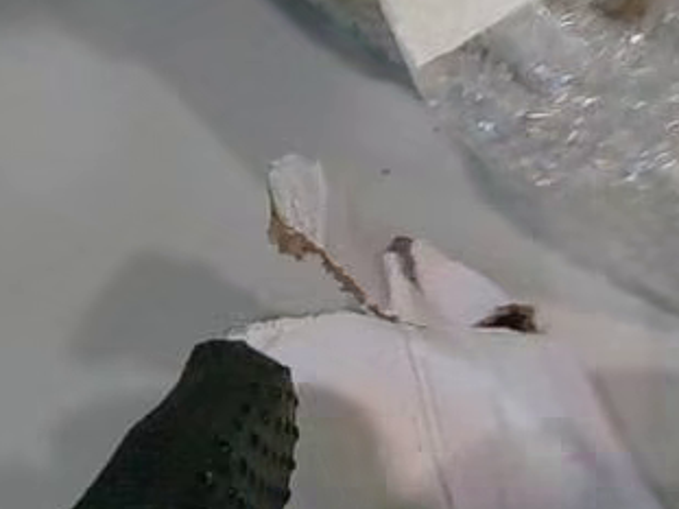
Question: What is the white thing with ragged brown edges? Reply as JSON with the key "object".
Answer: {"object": "torn cardboard"}

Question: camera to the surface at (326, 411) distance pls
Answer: 116 mm.

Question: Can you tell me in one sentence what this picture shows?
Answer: A dark, bumpy gripper finger is next to a torn piece of white cardboard on a pale surface, with crinkly clear plastic in the upper right.

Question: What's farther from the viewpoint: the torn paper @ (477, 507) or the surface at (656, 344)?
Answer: The surface at (656, 344).

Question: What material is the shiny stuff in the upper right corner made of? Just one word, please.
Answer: Plastic

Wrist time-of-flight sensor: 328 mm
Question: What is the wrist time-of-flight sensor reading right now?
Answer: The wrist time-of-flight sensor reads 328 mm.

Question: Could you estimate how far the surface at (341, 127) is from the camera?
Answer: 175 mm.

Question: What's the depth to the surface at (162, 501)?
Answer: 74 mm.

